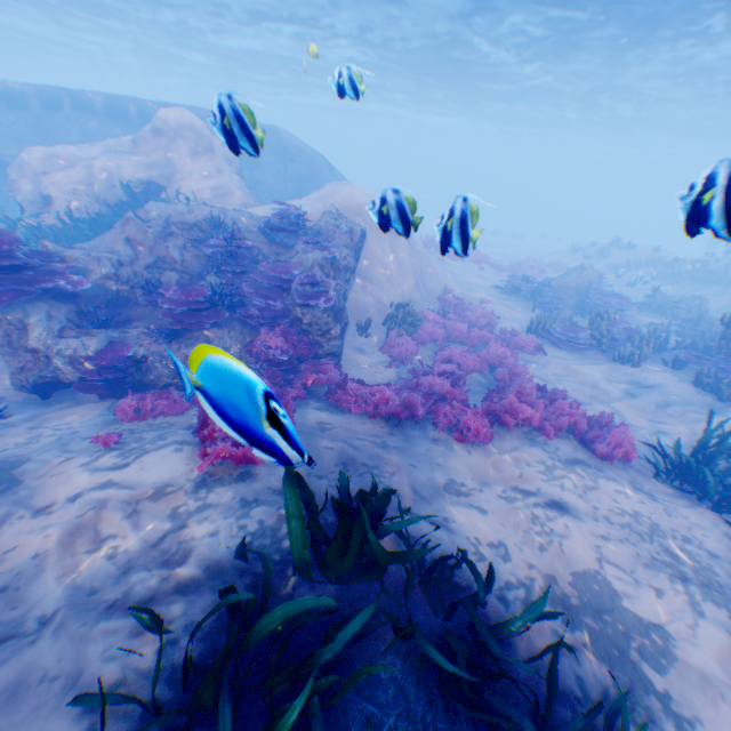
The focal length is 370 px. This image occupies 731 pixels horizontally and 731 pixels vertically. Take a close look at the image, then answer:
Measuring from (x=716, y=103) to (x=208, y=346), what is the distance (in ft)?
147

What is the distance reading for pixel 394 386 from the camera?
7688mm

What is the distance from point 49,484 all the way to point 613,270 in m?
31.6

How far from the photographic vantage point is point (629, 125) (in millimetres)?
39906

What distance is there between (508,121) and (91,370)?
180ft

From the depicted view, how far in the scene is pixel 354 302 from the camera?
11602 mm

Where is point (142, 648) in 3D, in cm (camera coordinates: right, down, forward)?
(-167, 211, 273)

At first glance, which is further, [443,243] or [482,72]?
[482,72]

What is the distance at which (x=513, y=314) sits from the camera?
1540cm

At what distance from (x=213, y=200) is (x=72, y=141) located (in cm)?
1095

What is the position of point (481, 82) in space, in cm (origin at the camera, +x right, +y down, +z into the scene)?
(991, -2416, 3123)

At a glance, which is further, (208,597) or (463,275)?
(463,275)

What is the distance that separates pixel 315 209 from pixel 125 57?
43.5 m

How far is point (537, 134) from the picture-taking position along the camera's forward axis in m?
52.4

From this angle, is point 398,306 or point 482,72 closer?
point 398,306

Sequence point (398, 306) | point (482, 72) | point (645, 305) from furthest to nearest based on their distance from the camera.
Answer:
point (482, 72), point (645, 305), point (398, 306)

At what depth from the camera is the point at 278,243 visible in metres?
10.6

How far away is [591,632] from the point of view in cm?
375

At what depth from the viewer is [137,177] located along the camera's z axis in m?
12.9

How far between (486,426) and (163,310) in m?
7.24

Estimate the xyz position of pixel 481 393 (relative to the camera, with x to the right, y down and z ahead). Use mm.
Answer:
(2822, 681, 8898)

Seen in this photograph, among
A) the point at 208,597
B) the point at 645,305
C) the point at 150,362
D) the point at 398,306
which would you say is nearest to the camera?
the point at 208,597

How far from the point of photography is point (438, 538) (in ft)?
13.7
